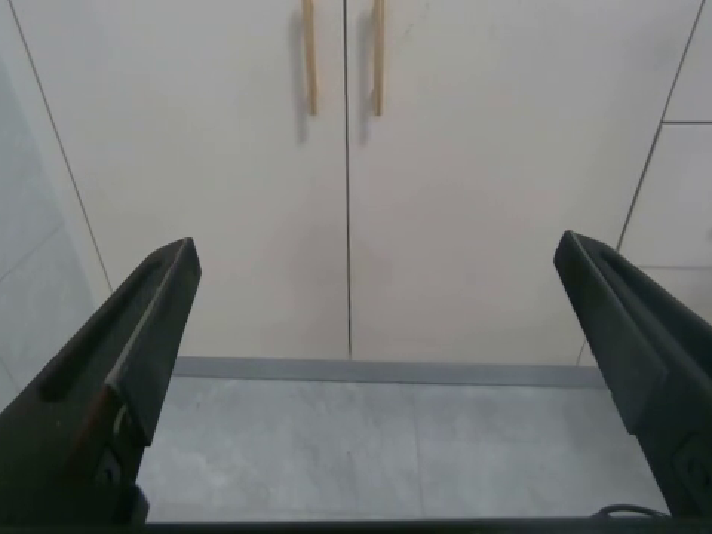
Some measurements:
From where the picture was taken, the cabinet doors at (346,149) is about 64.7 cm away.
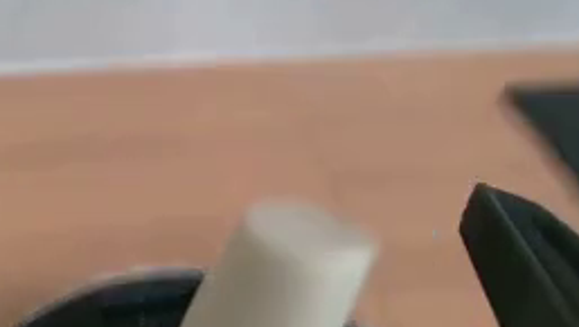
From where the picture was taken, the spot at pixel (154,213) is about 50.0 cm away.
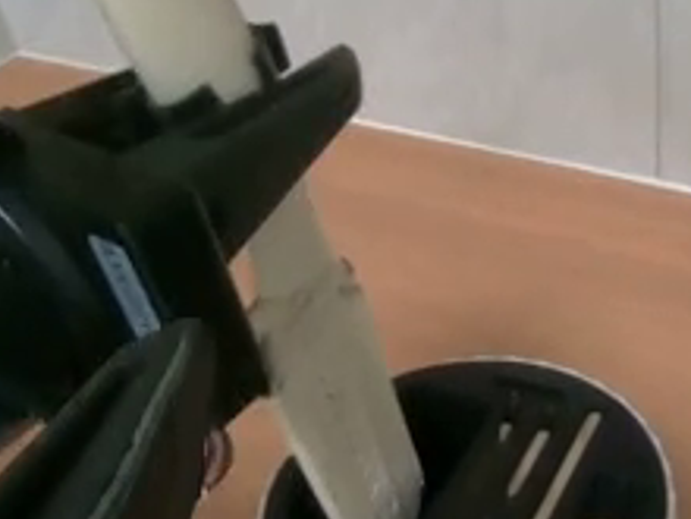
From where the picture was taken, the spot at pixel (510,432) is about 38.7 cm away.
